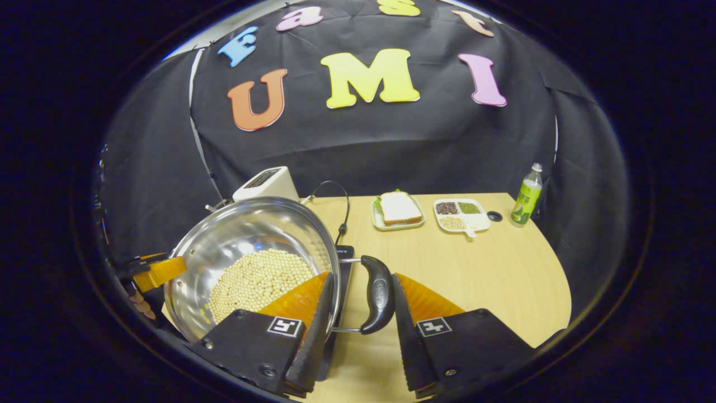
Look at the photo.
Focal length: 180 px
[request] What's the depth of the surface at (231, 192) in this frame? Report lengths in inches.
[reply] Roughly 29.0 in from the viewpoint.
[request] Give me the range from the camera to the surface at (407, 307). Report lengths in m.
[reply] Roughly 0.088 m from the viewpoint.
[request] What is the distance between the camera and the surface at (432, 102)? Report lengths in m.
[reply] It's roughly 0.551 m from the lens.
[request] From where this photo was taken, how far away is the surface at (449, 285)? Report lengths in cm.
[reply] It's roughly 30.6 cm from the lens.
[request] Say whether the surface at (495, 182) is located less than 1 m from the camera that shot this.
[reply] yes
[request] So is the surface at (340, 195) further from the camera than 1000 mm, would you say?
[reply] no
